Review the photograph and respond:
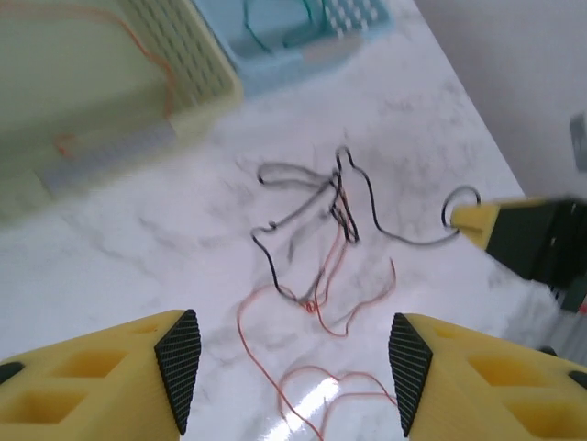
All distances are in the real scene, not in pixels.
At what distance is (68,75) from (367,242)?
311 millimetres

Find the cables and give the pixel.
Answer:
(338, 217)

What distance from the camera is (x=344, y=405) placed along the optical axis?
1.052ft

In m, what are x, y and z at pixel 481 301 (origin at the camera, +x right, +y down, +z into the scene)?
(0.235, 0.101, 0.439)

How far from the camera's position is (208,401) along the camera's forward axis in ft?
0.891

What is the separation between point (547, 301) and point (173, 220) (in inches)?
20.34

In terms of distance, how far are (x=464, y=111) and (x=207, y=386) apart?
1.660 ft

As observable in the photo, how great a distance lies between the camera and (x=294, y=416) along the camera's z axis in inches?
11.73

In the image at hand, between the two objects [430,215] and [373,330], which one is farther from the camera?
[430,215]

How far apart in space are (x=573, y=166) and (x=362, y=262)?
0.418 m

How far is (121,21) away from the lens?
0.316 m

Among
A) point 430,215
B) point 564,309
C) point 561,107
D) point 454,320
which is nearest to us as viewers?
point 564,309

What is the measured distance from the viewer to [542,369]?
0.064 meters

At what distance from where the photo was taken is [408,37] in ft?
1.702

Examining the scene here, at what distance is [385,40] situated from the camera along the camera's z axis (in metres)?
0.491

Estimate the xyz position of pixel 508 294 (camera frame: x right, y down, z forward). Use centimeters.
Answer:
(28.5, 9.8, 46.6)

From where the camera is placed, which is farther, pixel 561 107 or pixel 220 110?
pixel 561 107

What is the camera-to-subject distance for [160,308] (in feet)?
0.899
